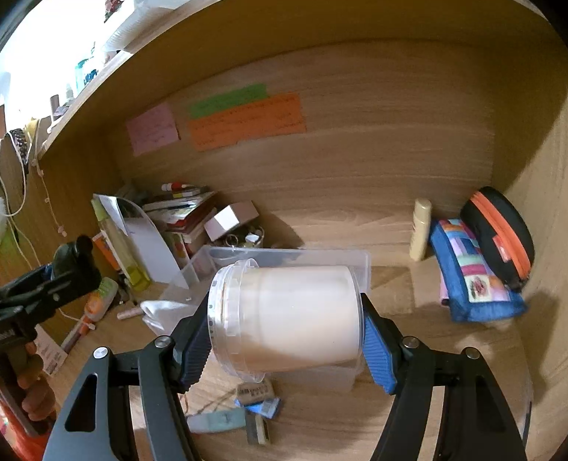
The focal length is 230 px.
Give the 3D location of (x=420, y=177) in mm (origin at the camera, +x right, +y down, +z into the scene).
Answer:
(216, -86, 310)

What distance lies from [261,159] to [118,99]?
0.930 ft

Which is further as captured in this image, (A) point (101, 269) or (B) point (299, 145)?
(A) point (101, 269)

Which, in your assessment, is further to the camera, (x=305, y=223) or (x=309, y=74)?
(x=305, y=223)

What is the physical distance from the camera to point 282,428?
0.167 metres

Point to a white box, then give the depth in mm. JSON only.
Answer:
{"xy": [230, 219], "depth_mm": 362}

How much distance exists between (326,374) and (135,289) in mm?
432

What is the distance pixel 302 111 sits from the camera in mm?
311

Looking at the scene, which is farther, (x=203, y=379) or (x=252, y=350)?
(x=203, y=379)

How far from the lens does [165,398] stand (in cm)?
4.4

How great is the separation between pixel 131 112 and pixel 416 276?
619mm

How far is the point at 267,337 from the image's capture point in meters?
0.089

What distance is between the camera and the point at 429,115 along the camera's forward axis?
25.5cm

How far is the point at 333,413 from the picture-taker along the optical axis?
0.173m

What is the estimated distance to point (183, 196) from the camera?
38.7 cm

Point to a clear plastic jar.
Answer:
[289,319]

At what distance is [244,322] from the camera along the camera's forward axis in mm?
91

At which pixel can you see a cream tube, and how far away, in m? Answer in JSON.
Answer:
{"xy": [420, 230], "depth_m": 0.300}

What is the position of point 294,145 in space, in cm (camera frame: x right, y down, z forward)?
(1.7, -13.4, 34.5)

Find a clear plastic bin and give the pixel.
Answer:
[289, 256]

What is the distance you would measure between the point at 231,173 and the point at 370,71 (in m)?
0.292
